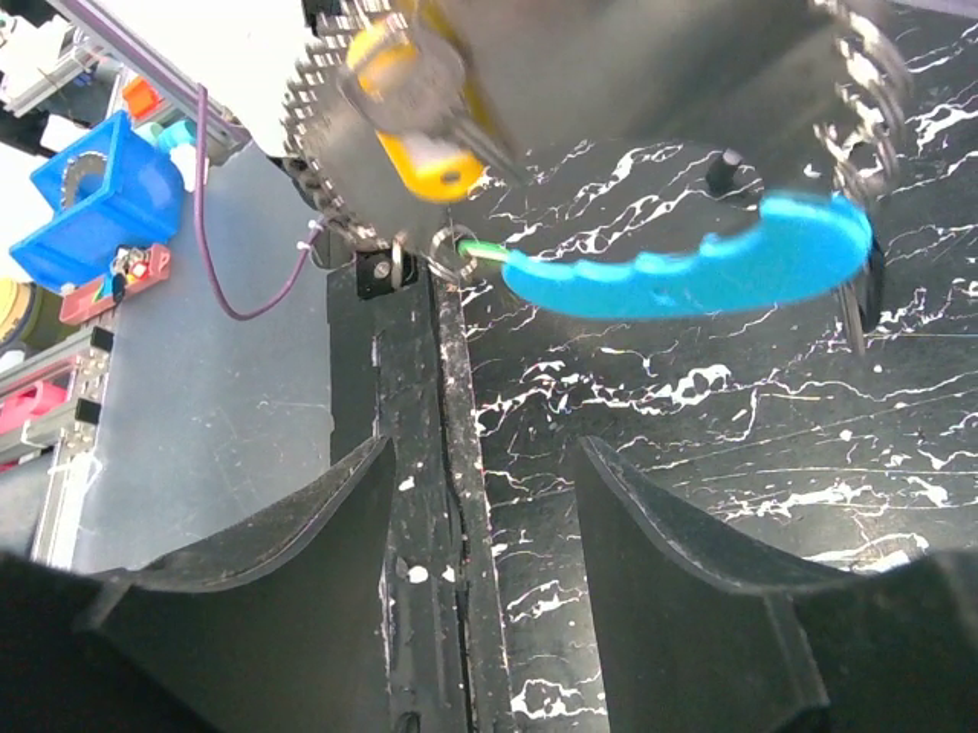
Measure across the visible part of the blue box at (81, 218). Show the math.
Real size: about 25.4 cm
Edge pixels: (19, 264), (168, 157)
Size in pixels = sqrt((168 - 19)^2 + (264 - 157)^2) = 183 px
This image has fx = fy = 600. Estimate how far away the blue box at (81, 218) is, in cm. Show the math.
Distance from the camera = focal length * real size / size in pixels = 600 * 25.4 / 183 = 83.3 cm
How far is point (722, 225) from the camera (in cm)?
47.0
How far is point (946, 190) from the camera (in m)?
0.403
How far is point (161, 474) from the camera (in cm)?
67.5
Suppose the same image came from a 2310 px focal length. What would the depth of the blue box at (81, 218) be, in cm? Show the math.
Distance from the camera = focal length * real size / size in pixels = 2310 * 25.4 / 183 = 320.6 cm
